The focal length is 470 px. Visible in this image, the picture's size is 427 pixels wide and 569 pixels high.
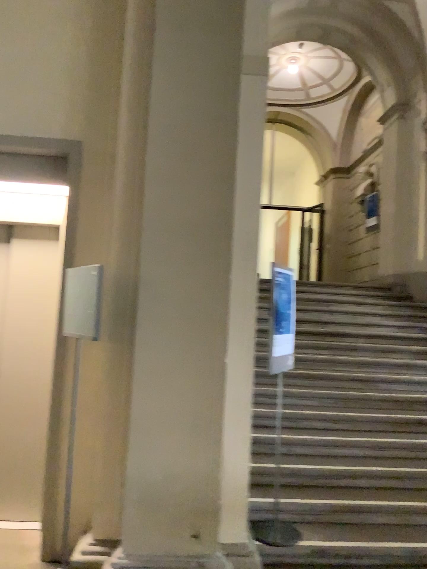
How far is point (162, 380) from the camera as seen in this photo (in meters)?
2.67

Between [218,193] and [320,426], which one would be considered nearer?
[218,193]

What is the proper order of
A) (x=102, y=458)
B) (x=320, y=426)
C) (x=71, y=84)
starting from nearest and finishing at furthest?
(x=102, y=458), (x=71, y=84), (x=320, y=426)

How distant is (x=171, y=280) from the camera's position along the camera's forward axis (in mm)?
2721

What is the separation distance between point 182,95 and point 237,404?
73.1 inches

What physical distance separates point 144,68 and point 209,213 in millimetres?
1020

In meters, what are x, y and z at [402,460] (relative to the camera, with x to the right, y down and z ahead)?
(1.60, 1.53, 3.99)

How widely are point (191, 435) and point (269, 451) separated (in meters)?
1.41

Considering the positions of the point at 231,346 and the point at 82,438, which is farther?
the point at 82,438

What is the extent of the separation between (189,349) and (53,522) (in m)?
1.24

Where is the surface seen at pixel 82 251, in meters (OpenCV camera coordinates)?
(-0.86, -0.18, 3.13)

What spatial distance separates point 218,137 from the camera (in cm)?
280

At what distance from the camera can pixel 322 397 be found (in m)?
4.79

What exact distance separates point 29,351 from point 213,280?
1.70m

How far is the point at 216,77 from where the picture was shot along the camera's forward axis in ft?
9.28

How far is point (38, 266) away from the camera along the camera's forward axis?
3605 mm

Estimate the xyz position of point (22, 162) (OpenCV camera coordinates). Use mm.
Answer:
(-1299, -793, 3236)

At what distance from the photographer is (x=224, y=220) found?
9.06 feet

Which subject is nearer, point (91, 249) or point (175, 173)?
point (175, 173)

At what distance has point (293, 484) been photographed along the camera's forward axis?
140 inches

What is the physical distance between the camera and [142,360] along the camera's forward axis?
8.81 ft

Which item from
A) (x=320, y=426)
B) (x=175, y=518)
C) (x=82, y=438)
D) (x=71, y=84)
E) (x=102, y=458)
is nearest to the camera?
(x=175, y=518)

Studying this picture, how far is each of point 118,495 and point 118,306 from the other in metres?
1.09
